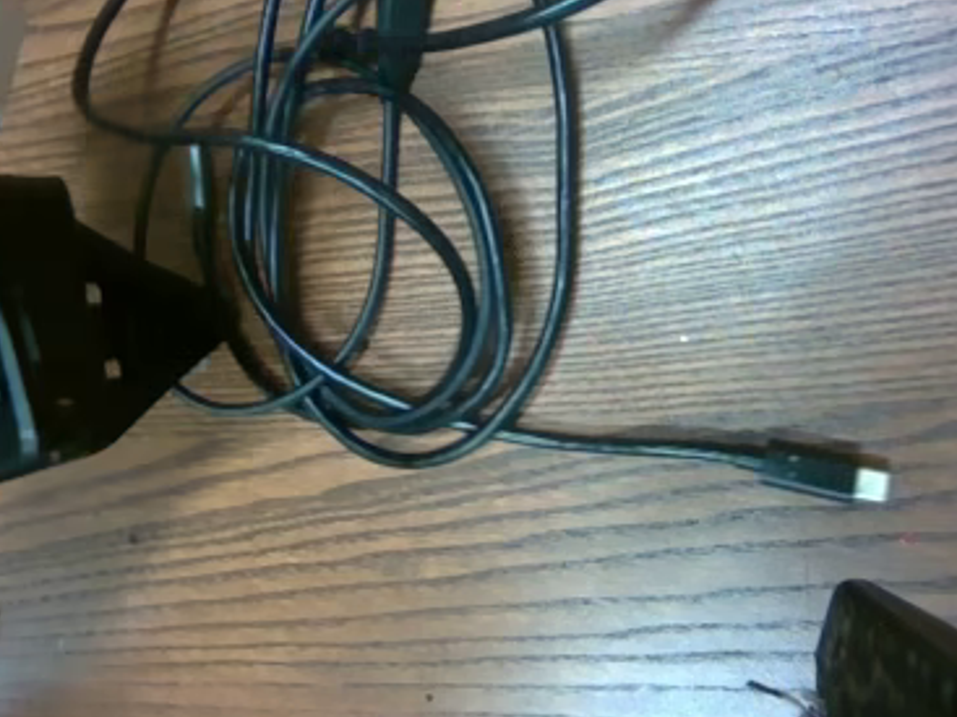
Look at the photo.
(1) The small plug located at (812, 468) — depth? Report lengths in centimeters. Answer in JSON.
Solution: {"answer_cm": 21.7}
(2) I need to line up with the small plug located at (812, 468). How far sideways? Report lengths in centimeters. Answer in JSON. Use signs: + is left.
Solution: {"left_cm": -10.2}
